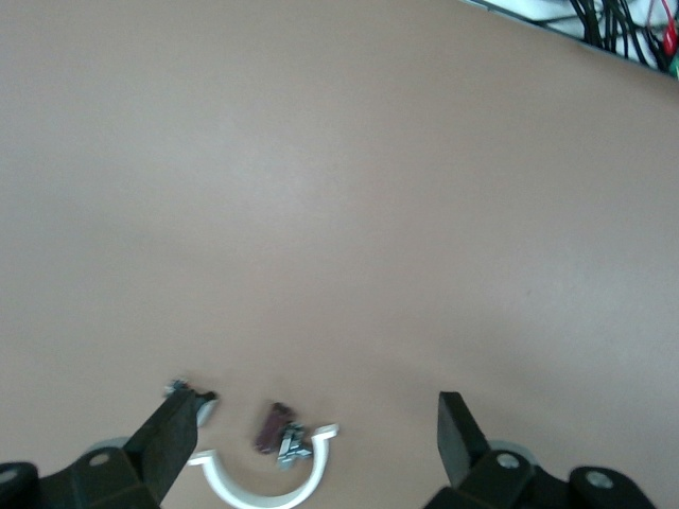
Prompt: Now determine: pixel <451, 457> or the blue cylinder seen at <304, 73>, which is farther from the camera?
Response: I can't find the blue cylinder in this picture.

Prompt: Estimate depth: the metal clip seen at <293, 446>. Measure in inches.
Response: 21 inches

Prompt: Compare the depth of pixel <447, 226> and pixel <524, 483>; which is closer to the camera?
Response: pixel <524, 483>

